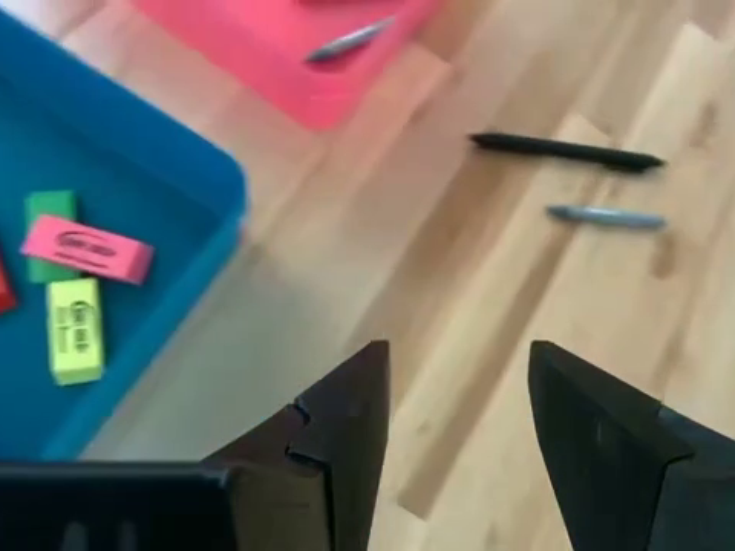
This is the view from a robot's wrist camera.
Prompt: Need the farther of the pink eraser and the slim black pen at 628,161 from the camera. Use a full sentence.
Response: Seen from the camera, of the pink eraser and the slim black pen at 628,161 the further one is the slim black pen.

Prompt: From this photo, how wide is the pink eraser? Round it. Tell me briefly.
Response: The estimated width of the pink eraser is 2cm.

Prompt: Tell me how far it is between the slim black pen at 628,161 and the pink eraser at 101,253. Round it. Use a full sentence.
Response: Taking depth into account, the slim black pen at 628,161 and the pink eraser at 101,253 are 33cm apart.

